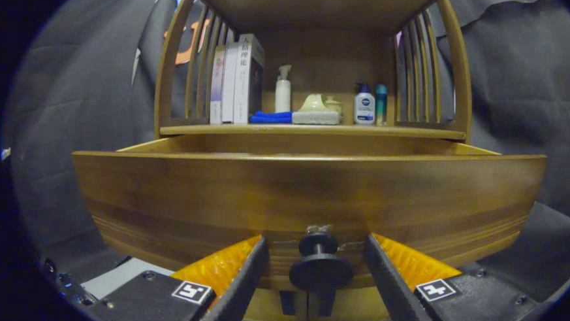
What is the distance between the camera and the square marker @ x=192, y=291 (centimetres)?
6.4

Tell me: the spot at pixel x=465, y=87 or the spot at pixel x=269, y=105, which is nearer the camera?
spot at pixel x=465, y=87

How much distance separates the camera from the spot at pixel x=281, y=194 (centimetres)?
12.7

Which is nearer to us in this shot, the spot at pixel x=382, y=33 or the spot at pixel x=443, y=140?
spot at pixel x=443, y=140

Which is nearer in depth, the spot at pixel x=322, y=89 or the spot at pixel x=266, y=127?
spot at pixel x=266, y=127

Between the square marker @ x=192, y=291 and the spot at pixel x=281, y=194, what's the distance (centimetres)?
8.4

